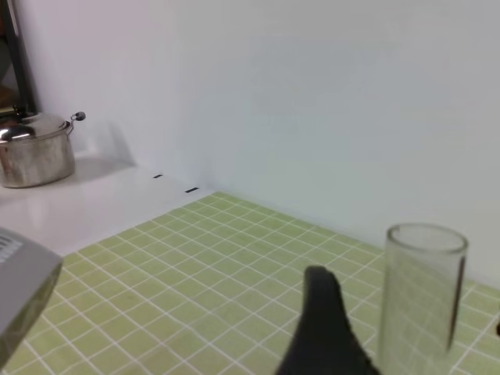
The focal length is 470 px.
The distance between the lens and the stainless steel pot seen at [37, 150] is 1.170 m.
